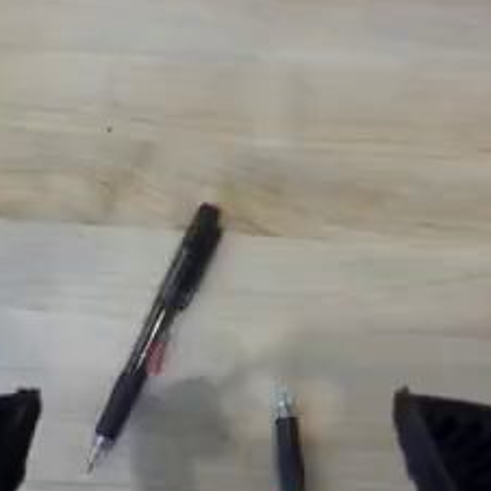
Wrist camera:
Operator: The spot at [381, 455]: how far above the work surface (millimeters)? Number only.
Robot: 0
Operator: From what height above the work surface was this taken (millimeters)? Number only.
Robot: 400
